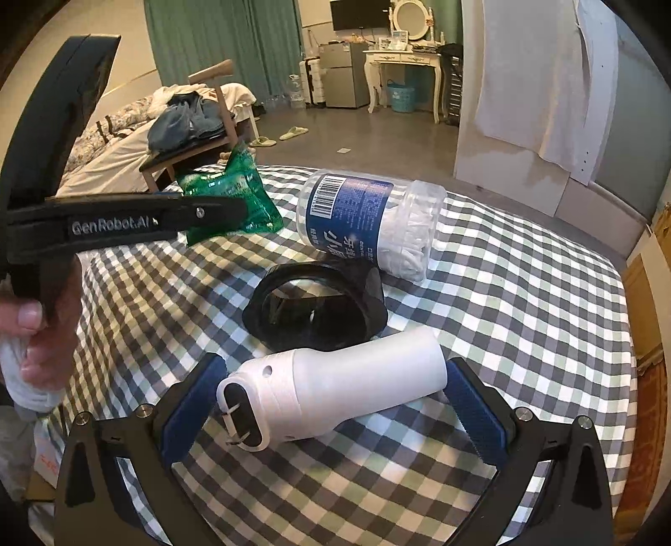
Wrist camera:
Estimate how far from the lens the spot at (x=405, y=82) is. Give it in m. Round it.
Its depth is about 2.07 m.
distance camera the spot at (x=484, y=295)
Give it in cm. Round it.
It's about 15 cm away.
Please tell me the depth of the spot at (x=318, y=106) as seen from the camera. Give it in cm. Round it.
It's about 260 cm away.
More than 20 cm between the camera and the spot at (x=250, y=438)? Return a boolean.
false
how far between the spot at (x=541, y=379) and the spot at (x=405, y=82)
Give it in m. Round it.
Looks like 3.00 m.
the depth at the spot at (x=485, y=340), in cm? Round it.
The depth is 13 cm.
